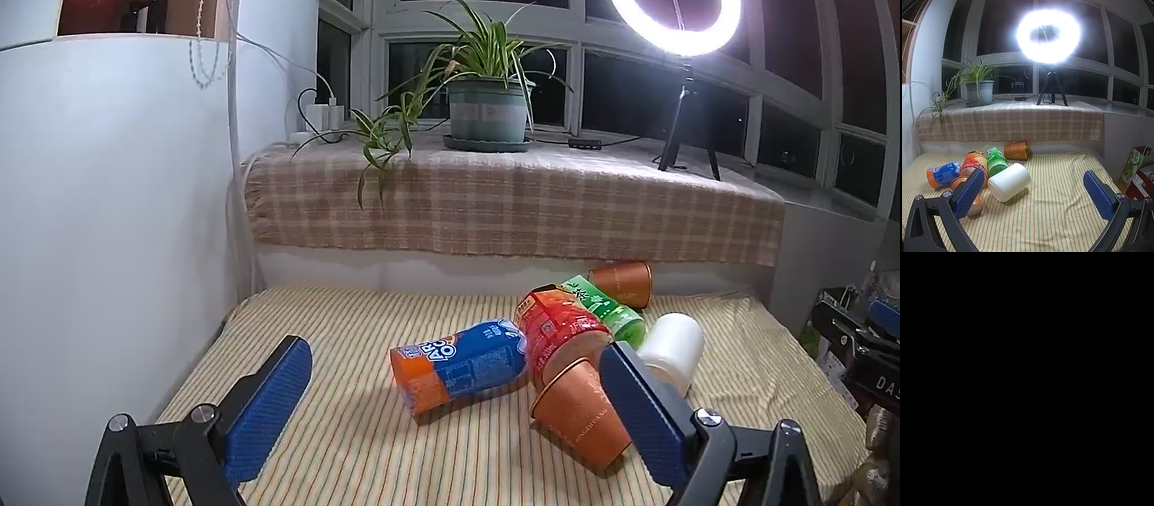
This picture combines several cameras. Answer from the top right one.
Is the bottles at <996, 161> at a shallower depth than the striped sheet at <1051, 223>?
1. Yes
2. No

2

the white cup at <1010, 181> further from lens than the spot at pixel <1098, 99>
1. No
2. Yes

1

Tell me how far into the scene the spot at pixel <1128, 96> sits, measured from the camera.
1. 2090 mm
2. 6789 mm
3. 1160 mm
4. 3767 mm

3

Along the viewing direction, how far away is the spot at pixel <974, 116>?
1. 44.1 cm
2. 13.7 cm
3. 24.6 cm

1

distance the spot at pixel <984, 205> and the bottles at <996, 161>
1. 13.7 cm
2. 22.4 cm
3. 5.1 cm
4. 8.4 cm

1

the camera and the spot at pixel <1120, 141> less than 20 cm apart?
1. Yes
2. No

2

